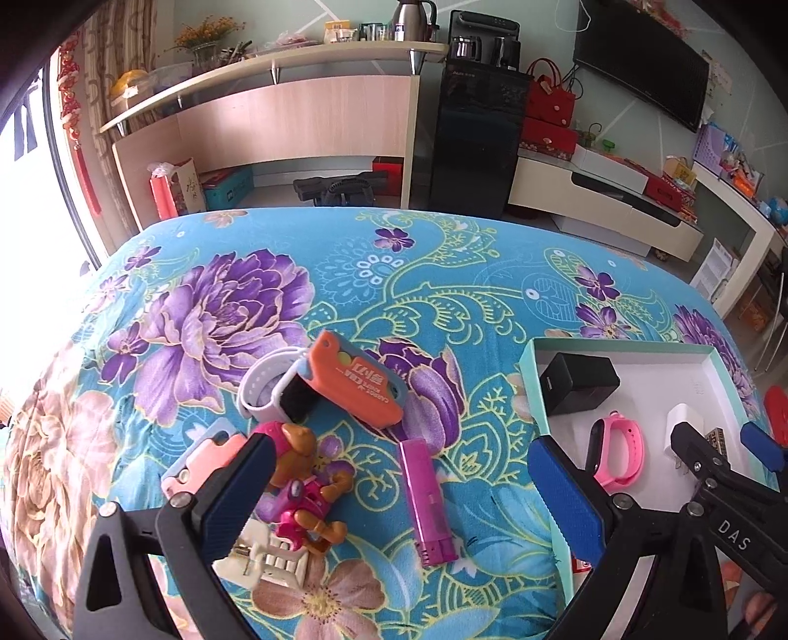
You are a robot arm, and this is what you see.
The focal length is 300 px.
distance the orange box cutter at (338, 369) and the soft printed floral cloth at (444, 299)
I need it in cm. Roughly is fine.
13

Actual length of the orange box cutter at (338, 369), please. I need it in cm. Roughly is fine.
7

camera to the orange box cutter at (338, 369) distance pls
I need it in cm. Roughly is fine.
17

Can you see whether the soft printed floral cloth or the pink watch is farther from the camera?
soft printed floral cloth

